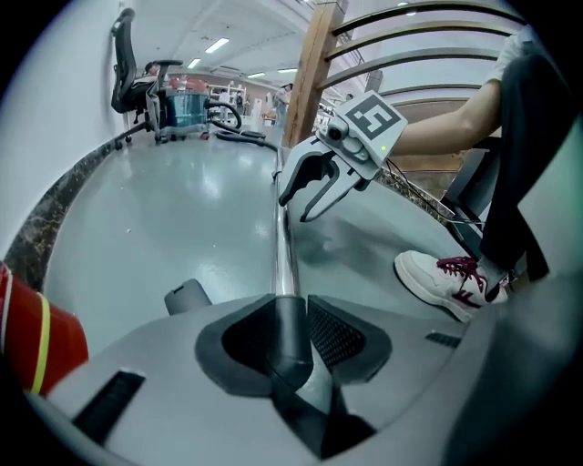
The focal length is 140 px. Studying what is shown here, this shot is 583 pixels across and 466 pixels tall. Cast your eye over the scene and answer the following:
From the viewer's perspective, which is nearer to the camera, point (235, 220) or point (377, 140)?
point (377, 140)

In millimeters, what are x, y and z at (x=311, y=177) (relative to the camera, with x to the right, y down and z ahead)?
(35, -95, 235)

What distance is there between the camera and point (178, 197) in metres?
0.27

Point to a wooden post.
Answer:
[310, 74]

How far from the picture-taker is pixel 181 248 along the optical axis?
18.3 cm

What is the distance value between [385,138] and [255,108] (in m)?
5.54

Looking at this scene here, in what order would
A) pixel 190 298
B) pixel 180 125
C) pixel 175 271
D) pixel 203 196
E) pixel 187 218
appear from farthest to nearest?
pixel 180 125 → pixel 203 196 → pixel 187 218 → pixel 175 271 → pixel 190 298

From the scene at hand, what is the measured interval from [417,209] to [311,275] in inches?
34.16

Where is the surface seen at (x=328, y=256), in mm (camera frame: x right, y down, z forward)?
(68, 47, 244)

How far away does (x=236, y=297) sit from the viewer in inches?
6.15

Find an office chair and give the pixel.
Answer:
[132,77]

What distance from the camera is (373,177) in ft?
0.54

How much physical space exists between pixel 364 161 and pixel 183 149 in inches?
34.19

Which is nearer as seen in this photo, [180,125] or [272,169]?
[272,169]

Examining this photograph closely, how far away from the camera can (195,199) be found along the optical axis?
0.28 metres

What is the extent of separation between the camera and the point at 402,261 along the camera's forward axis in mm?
243

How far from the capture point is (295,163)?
0.615ft

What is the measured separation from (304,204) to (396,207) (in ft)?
1.60

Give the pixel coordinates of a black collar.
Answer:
[290, 332]

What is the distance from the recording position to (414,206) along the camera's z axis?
0.67m
